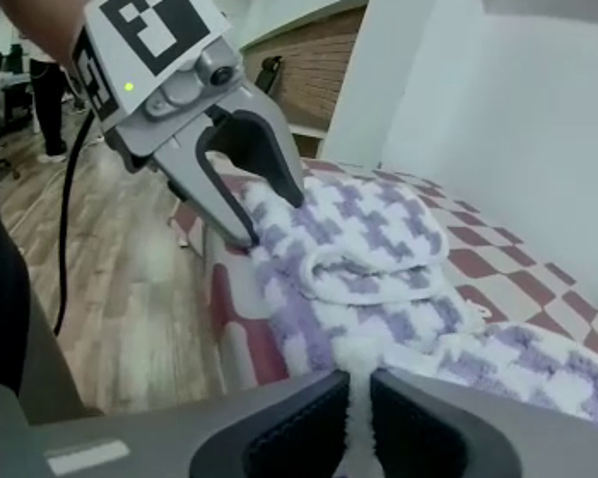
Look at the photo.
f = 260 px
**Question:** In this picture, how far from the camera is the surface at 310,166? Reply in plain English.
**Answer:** The surface at 310,166 sits 51.8 cm from the camera.

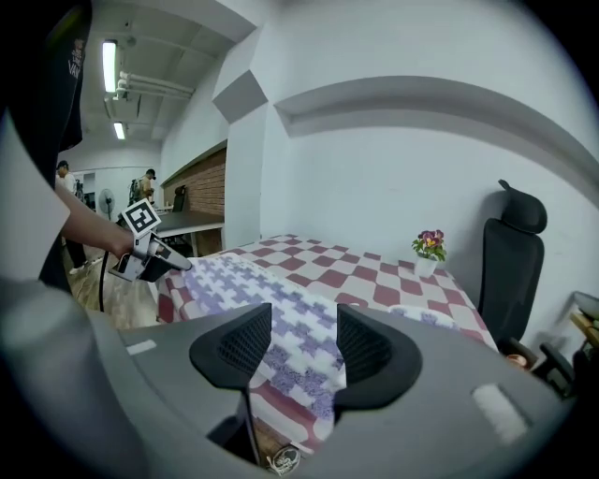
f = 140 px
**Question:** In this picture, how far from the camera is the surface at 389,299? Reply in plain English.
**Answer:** The surface at 389,299 sits 28.0 cm from the camera.

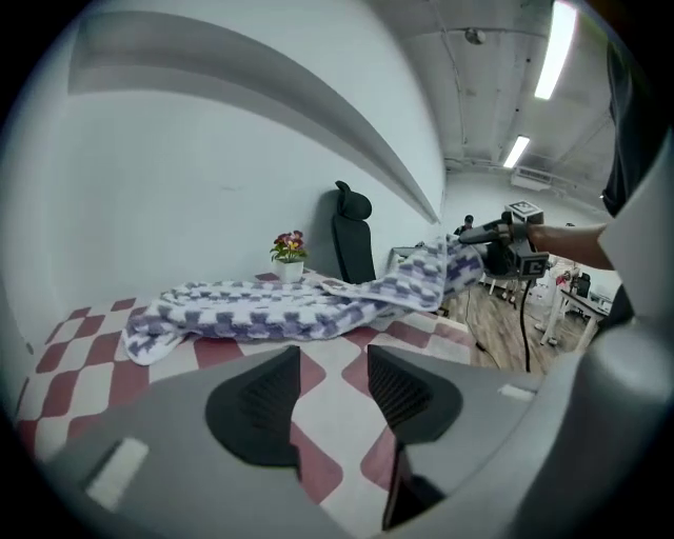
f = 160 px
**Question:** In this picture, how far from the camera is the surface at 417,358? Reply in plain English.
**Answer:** The surface at 417,358 sits 7.0 cm from the camera.

